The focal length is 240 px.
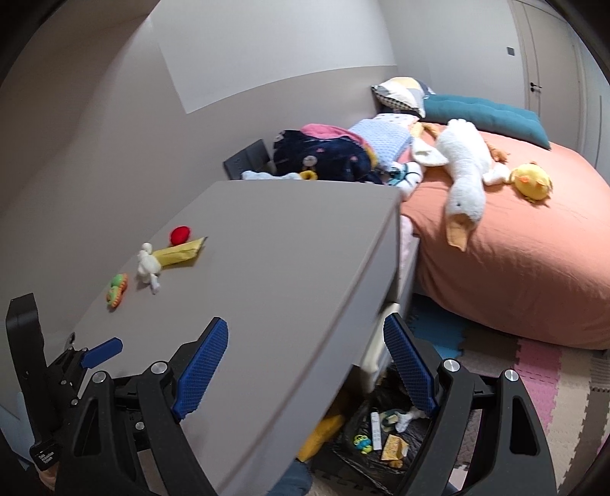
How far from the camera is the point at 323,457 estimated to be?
0.600 m

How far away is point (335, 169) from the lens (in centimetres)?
56.6

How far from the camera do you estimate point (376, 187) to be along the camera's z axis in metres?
0.362

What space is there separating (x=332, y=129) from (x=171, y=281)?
64.4cm

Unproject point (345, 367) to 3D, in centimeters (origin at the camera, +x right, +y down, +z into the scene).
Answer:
(5.7, 16.0, 31.0)

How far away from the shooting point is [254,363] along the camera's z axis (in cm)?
20.4

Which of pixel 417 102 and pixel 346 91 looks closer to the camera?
pixel 346 91

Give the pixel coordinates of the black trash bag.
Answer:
[376, 456]

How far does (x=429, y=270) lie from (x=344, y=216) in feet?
1.877

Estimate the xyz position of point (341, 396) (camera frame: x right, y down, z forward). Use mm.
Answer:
(127, 490, 716)

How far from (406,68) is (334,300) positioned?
2.855m

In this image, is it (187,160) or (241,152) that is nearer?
(187,160)

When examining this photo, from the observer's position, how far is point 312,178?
57.5cm

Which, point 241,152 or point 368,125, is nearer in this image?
point 241,152

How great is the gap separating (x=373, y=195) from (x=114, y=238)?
1.800 feet

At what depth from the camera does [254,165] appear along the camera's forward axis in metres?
0.693

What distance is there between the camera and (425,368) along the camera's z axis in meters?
0.073

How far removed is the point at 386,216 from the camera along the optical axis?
30.6cm
